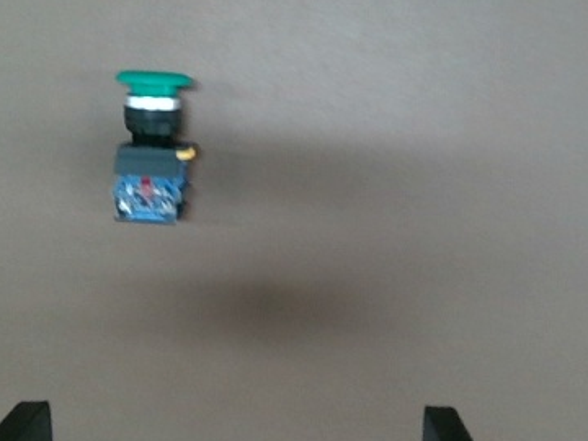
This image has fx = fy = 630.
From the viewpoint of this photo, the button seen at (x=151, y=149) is 12.9 inches away.
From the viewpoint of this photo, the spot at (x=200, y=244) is 14.3 inches away.
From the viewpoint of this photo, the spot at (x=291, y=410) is 15.0 inches away.
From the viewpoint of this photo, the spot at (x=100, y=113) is 13.7 inches away.
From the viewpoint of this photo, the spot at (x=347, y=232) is 14.2 inches away.
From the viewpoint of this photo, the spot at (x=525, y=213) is 14.0 inches away.
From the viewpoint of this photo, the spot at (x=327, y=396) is 14.9 inches away.
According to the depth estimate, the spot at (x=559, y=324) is 14.5 inches from the camera.
